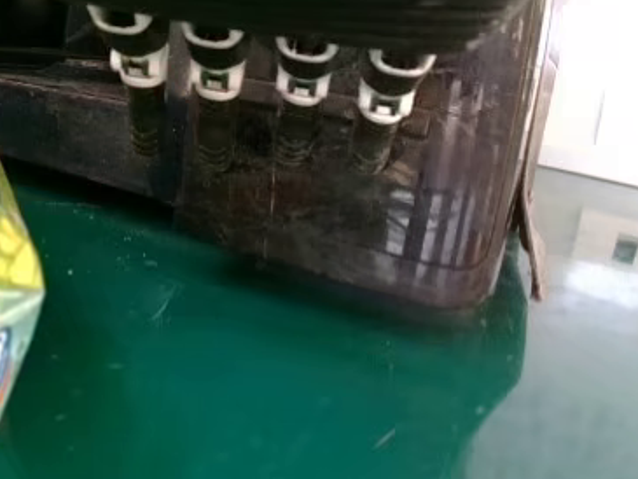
Less than 60 centimeters between the lens and point x=159, y=222?
Yes.

Distance of point x=490, y=261 from camera < 30 centimeters?
Yes.

How far is point x=319, y=282 away from point x=359, y=201, in centimeters?
approx 4.5 centimeters

Point x=116, y=317 is it farther from camera than point x=388, y=425?
Yes.

